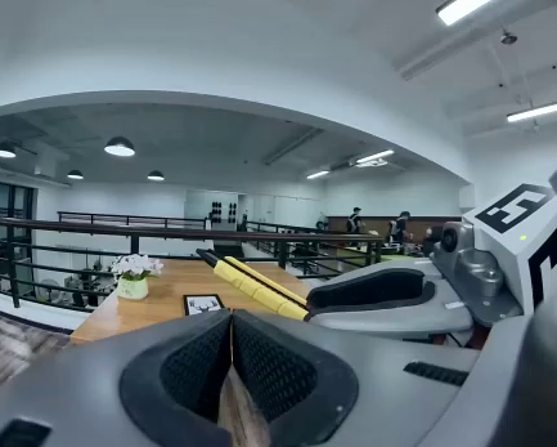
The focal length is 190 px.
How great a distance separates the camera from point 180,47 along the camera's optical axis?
1.262m

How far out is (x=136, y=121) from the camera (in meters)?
3.679

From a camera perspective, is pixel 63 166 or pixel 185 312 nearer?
pixel 185 312

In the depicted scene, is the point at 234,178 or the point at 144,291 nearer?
the point at 144,291

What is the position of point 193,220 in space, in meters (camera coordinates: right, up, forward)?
(-3.065, 0.088, 6.594)

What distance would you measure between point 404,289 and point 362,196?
719.9 cm

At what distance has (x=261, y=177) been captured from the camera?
6.740m

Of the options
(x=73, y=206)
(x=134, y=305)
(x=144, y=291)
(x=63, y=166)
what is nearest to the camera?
(x=134, y=305)

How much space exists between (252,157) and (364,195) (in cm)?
402.0

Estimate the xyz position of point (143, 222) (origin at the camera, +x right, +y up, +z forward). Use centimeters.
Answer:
(-467.2, 2.7, 570.6)

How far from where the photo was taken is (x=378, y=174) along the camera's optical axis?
629.6 centimetres

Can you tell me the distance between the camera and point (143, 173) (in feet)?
17.430

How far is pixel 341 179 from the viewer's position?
24.118 ft

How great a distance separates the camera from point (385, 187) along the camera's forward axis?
6145 mm

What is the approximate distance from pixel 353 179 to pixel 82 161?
960.6 centimetres

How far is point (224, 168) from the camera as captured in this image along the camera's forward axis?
618.2cm

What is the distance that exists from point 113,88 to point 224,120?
3.632m
